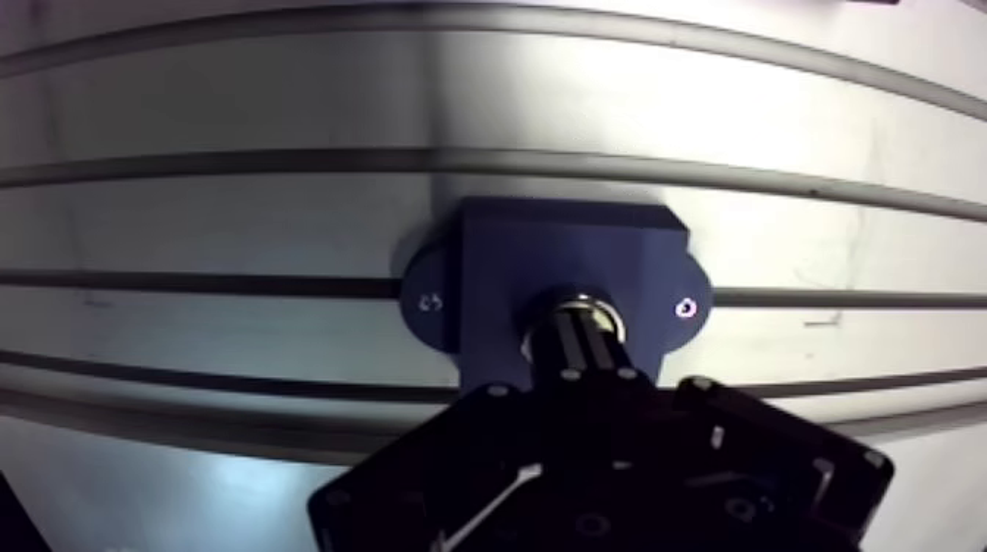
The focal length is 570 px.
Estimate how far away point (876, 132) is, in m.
0.18
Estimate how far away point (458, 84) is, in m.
0.18
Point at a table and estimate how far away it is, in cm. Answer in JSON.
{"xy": [221, 220], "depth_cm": 19.9}
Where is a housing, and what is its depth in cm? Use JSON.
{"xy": [566, 242], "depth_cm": 18.1}
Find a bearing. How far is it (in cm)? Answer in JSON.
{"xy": [594, 304], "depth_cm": 18.0}
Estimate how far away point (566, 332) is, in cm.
16.1
